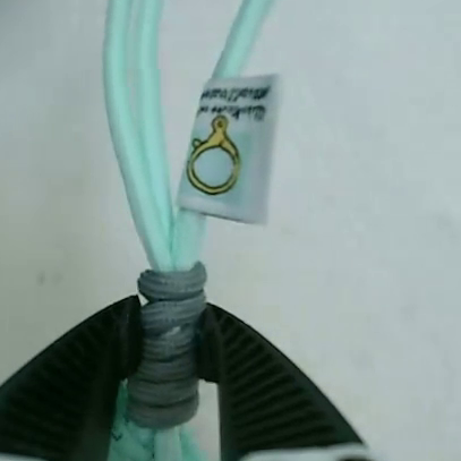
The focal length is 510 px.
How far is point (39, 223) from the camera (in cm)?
26.5
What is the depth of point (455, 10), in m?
0.215
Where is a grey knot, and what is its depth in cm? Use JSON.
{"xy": [163, 385], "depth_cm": 12.9}
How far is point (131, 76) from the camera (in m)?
0.128
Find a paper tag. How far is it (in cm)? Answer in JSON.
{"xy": [225, 176], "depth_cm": 12.0}
